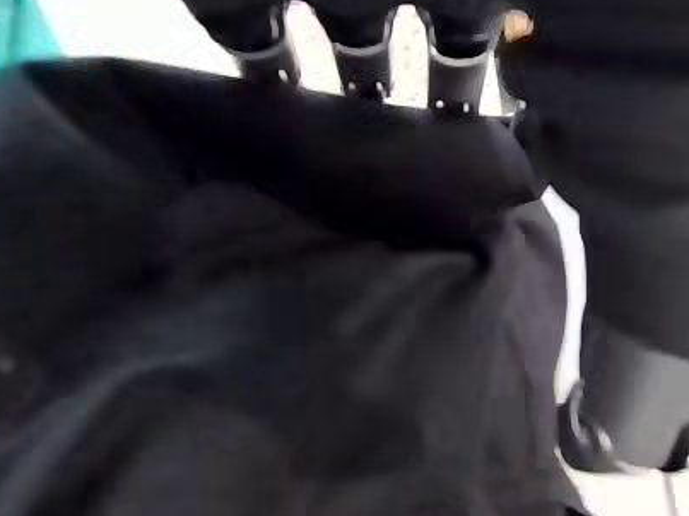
**Question:** When you look at this picture and think about how far things are from the camera, which would you say is nearer, the spot at 566,117 or the spot at 282,69?
**Answer:** spot at 566,117

**Question:** Compute the norm of the vector from the spot at 277,380 to the spot at 431,463. Give it in mm. Number only.
**Answer:** 46

**Question:** How much farther into the scene does the spot at 117,503 lie than the spot at 606,407, in mm? Number only.
**Answer:** 21

**Question:** For the spot at 645,451 and the spot at 431,463, whose distance to the camera is larger?
**Answer:** spot at 431,463

**Question:** In this picture, how far from the camera is the spot at 277,380, in mm? Number only.
**Answer:** 137

**Question:** distance the spot at 606,407 and the spot at 645,451
Give it in mm. Number only.
**Answer:** 14

